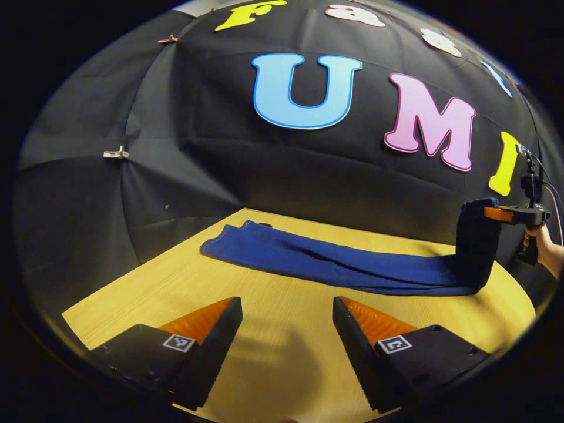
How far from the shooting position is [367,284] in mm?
358

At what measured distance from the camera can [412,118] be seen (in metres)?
0.40

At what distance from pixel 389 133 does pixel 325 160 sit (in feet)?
0.73

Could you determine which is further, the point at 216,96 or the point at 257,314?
the point at 216,96

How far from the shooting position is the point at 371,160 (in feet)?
1.65

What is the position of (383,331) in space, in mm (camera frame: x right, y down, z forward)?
(63, 85, 81)

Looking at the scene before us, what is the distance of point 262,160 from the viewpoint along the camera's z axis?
59.6cm

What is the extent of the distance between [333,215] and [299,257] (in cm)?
26.9

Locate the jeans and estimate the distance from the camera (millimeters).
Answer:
[326,264], 424 millimeters

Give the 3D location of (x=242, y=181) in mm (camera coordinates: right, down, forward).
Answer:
(-144, -124, 661)

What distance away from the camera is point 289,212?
0.69m

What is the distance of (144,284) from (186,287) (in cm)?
9.6

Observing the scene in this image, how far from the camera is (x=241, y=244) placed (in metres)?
0.47

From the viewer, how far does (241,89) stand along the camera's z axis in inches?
19.21

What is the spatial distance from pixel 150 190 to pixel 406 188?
35.86 inches

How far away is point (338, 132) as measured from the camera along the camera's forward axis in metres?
0.49

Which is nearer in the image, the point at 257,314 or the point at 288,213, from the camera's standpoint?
the point at 257,314

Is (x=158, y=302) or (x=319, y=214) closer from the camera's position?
(x=158, y=302)
